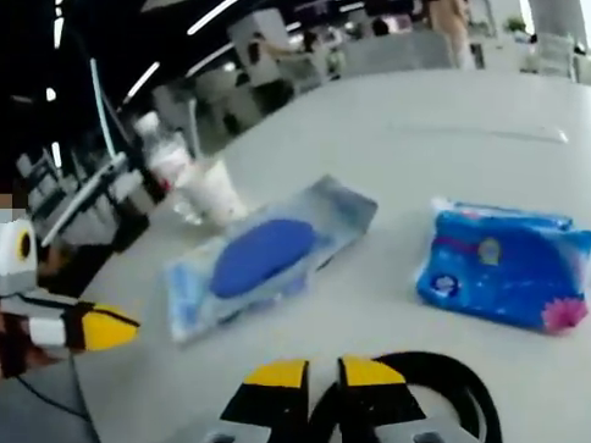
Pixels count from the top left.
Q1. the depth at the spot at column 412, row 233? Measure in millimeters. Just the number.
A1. 200

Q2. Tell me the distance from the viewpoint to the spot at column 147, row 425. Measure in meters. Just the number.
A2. 0.140

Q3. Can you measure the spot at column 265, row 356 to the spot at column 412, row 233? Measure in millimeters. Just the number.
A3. 151

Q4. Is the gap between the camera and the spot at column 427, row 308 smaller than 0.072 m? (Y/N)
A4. N

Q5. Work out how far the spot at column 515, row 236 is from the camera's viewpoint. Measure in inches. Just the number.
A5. 5.0

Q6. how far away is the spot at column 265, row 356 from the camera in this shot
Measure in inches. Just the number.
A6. 6.4

